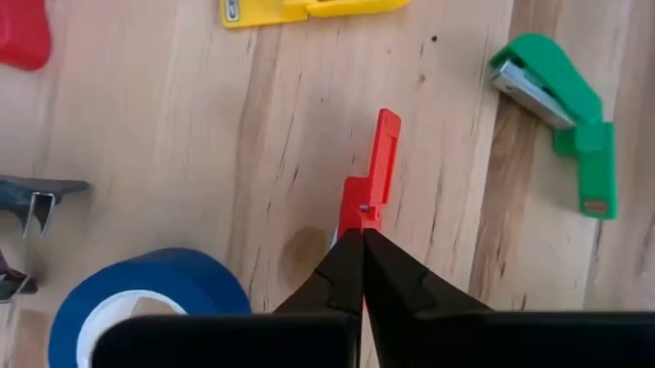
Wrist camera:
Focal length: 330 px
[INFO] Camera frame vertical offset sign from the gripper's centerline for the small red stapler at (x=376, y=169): Up.
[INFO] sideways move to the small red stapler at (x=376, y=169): Right 0.1 inches.
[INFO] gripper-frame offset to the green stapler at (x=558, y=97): Right 2.6 inches, up 1.7 inches and forward 0.8 inches.
